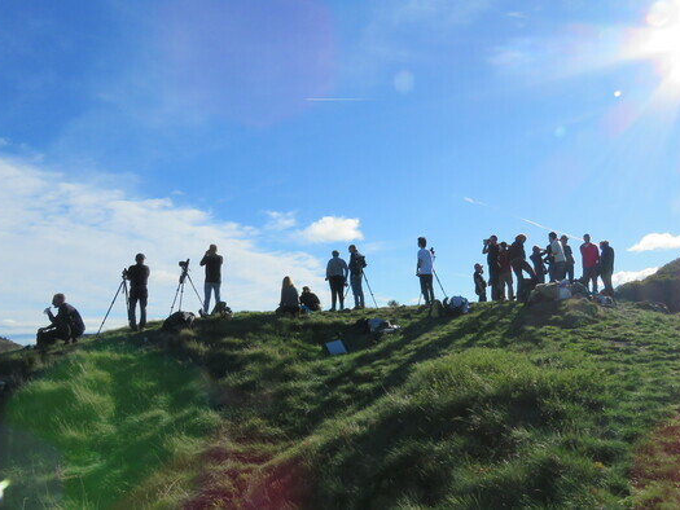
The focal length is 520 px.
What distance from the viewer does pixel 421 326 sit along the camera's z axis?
15.3m

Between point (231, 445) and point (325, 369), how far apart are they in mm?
3671

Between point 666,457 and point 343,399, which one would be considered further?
point 343,399

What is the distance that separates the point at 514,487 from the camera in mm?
5175

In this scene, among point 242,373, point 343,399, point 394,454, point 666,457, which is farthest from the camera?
point 242,373

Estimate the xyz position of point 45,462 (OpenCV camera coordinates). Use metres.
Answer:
(-4.78, 3.40, 8.77)

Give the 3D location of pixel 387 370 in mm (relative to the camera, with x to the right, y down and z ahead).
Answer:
(1040, 2490, 11048)

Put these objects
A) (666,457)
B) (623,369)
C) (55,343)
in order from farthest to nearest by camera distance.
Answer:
(55,343)
(623,369)
(666,457)

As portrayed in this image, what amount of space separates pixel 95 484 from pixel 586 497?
277 inches

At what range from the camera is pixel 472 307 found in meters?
17.3

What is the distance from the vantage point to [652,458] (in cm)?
523

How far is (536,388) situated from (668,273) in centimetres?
5697

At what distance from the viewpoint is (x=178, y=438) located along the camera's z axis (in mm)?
8968

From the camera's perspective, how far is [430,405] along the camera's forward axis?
25.2 ft

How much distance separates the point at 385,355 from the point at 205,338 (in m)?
4.95

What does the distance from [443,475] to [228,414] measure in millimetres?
5116

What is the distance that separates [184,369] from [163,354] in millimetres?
1131

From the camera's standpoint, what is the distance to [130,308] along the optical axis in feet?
52.5

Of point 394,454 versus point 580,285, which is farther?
point 580,285

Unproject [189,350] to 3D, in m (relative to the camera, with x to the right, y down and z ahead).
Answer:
(-3.71, 2.37, 13.12)

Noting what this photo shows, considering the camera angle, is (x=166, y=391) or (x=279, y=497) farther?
(x=166, y=391)

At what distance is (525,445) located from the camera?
19.2ft

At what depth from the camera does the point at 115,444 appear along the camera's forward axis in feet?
30.5
